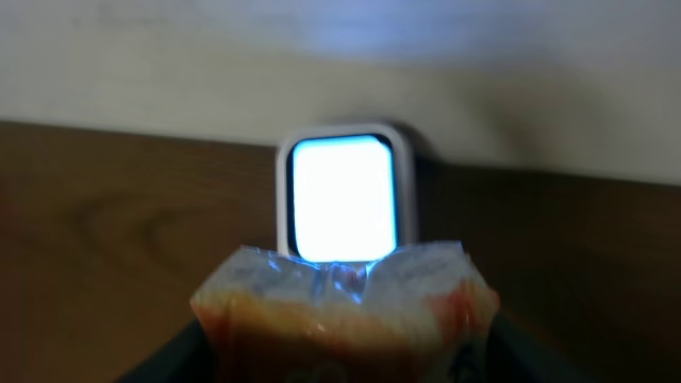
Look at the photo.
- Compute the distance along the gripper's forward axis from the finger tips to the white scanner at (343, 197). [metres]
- 0.123 m
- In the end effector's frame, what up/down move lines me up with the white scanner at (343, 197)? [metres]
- down 0.023 m
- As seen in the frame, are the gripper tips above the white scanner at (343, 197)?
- no
